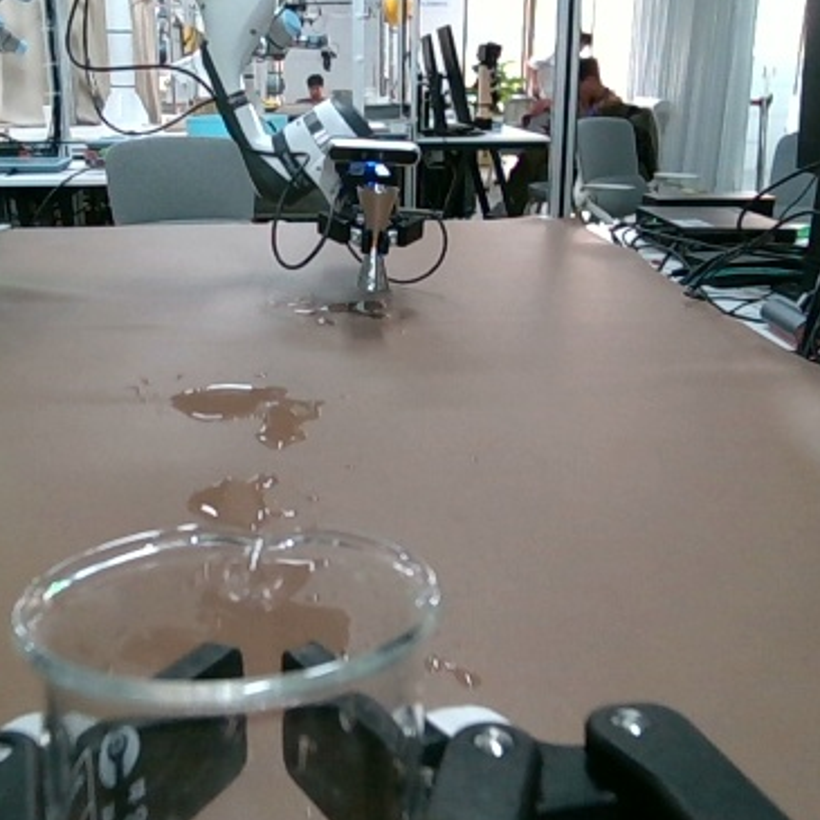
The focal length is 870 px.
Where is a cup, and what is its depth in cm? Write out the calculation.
Pixel: (198, 708)
Opposite edges: (48, 703), (418, 703)
Size in the image = 418 - 48 = 370 px
True size ≈ 4.7 cm
Depth = focal length · true size / size in the image = 870 · 4.7 / 370 = 11.1 cm
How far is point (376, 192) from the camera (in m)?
1.072
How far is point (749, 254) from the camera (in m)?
1.272
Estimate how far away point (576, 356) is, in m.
0.906
